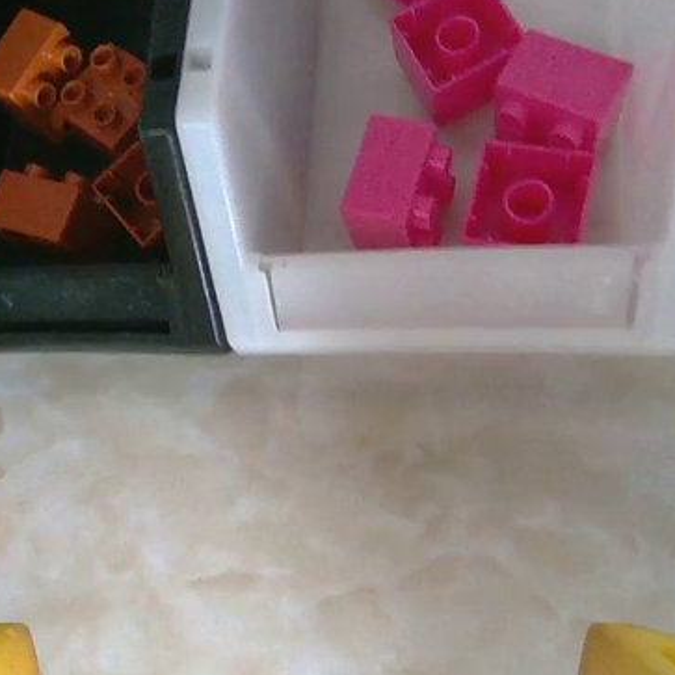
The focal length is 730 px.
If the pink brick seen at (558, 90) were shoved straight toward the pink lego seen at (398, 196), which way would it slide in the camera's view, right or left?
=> Left
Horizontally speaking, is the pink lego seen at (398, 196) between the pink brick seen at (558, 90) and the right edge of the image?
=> No
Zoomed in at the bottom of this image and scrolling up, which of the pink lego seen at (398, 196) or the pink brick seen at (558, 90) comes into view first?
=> The pink lego
